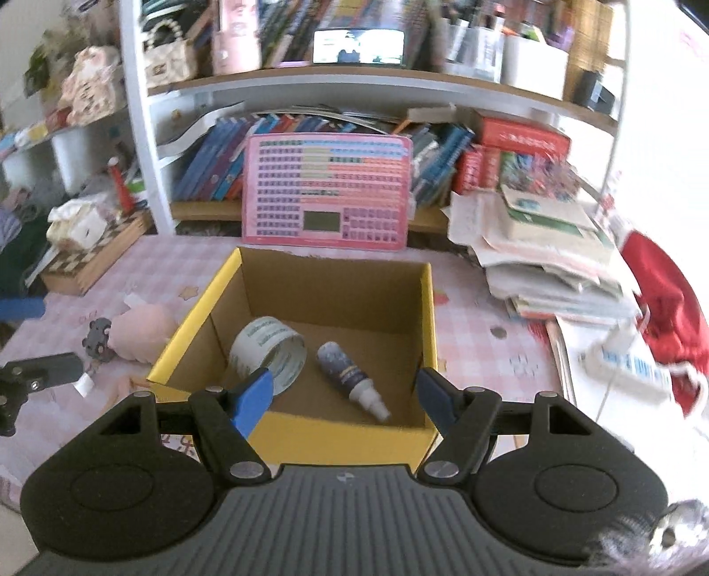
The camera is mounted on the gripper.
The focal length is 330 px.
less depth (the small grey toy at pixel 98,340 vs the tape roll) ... the tape roll
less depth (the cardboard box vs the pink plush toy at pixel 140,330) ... the pink plush toy
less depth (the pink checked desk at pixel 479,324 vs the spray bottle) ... the spray bottle
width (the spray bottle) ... 3.3 cm
